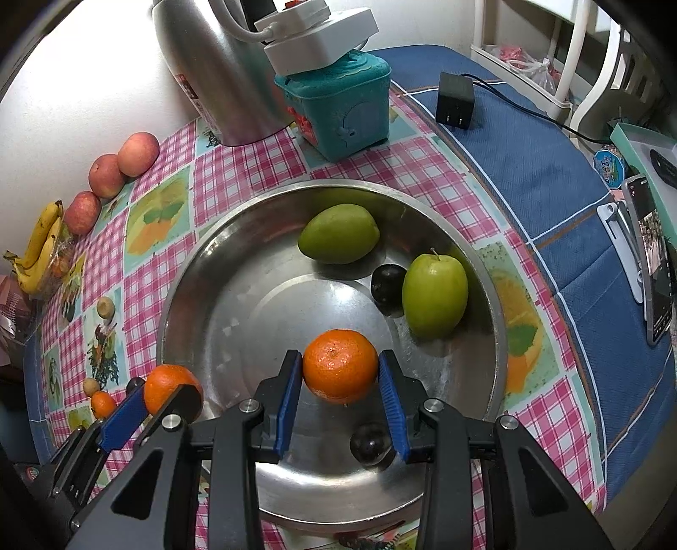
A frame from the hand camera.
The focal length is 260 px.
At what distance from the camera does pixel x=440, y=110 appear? around 205mm
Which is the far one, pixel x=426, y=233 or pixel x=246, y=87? pixel x=246, y=87
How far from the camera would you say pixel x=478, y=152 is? around 205mm
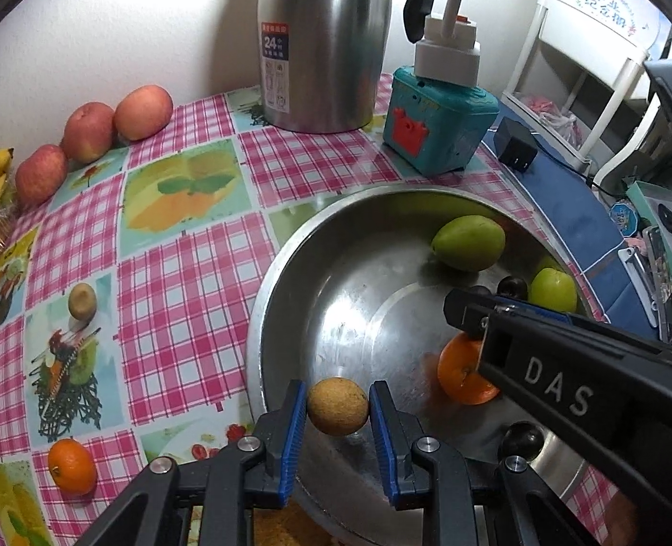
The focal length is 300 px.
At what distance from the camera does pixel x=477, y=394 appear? around 133mm
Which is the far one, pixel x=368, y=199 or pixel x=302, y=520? pixel x=368, y=199
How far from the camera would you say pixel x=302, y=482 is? around 104mm
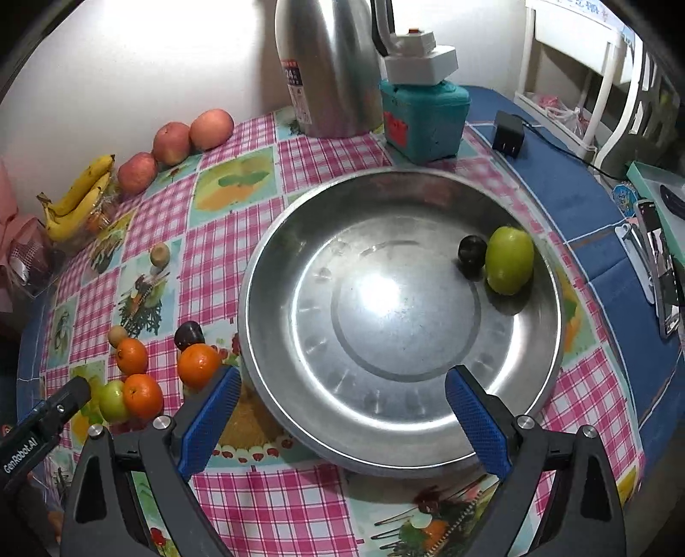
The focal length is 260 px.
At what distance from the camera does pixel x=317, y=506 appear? around 132mm
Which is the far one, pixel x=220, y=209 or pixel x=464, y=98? pixel x=220, y=209
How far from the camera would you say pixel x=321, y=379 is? around 174mm
